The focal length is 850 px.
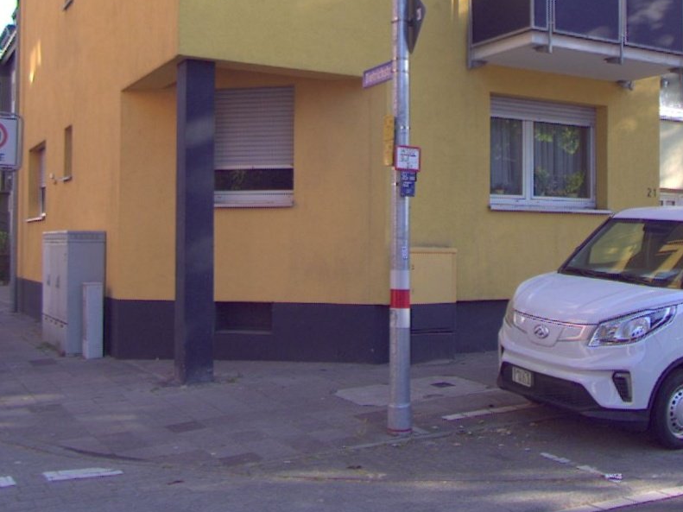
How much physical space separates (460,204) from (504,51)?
74.1 inches

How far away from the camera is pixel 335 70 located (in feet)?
32.0

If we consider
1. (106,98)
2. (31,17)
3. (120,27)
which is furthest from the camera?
(31,17)

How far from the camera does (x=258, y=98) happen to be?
1075 cm

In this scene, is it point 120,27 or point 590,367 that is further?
point 120,27

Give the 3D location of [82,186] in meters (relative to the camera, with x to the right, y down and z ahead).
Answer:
(-3.85, -1.01, 12.73)

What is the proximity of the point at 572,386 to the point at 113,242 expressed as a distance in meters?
6.55

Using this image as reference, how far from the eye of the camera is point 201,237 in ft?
29.9

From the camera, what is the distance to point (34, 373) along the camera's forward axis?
10168 mm

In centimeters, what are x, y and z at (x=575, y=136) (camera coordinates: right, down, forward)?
(341, -167, 1228)

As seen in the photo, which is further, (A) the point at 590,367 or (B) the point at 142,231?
(B) the point at 142,231

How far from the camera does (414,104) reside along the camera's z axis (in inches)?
407

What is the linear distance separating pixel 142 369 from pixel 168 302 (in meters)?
1.04

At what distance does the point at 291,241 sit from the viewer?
1042 centimetres

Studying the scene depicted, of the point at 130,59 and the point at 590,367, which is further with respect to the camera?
the point at 130,59

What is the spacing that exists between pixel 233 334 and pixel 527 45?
4.87m

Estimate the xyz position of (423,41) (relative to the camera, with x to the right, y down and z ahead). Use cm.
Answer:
(100, -252, 1033)

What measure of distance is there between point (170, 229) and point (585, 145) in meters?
5.92

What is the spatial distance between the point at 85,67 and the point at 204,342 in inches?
212

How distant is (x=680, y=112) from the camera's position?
13025 millimetres

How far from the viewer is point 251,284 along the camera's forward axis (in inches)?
416

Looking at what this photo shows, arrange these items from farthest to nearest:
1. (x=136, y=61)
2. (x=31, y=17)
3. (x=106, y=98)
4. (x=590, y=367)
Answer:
(x=31, y=17) > (x=106, y=98) > (x=136, y=61) > (x=590, y=367)

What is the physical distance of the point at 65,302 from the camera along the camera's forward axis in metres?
11.5
